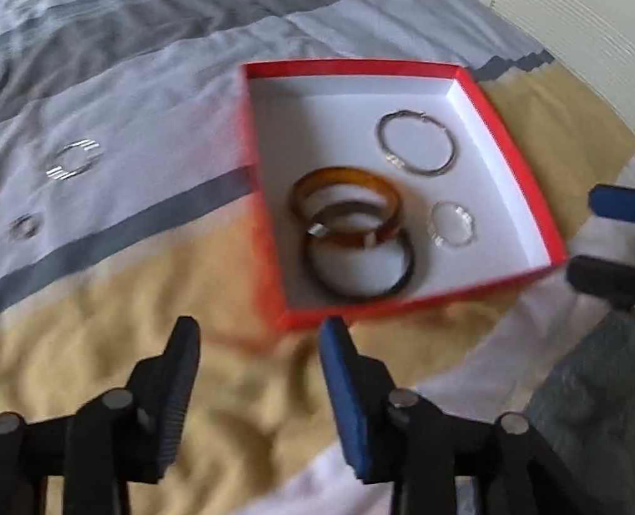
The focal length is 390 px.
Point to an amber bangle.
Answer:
[346,205]

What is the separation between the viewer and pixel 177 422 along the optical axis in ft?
0.265

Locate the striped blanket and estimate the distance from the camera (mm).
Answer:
(47, 68), 295 mm

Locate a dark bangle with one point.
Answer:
(360,268)

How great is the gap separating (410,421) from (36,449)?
0.079 metres

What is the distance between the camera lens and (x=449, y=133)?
0.314m

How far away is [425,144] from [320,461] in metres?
0.248

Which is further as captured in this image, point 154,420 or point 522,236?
point 522,236

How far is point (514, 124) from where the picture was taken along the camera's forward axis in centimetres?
32.1

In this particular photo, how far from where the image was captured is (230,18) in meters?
0.359

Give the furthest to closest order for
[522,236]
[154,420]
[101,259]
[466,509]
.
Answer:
[522,236] → [101,259] → [466,509] → [154,420]

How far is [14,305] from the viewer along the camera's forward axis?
0.609 feet

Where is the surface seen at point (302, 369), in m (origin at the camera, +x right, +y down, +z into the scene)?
(-0.007, 0.061, 0.202)

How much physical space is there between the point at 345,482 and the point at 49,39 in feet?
1.732

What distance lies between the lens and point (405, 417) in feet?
0.250

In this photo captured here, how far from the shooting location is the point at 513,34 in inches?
17.39

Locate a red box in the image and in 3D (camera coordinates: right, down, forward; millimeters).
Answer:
(482, 128), at (147, -107, 300)

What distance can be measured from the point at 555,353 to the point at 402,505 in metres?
0.238

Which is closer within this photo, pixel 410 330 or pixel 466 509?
pixel 466 509

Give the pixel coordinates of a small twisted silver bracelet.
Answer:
(451, 226)

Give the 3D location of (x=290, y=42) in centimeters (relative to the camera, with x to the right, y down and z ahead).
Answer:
(-2.1, -21.3, 33.8)

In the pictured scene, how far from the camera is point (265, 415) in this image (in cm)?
19.2

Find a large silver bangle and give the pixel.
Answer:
(415, 143)
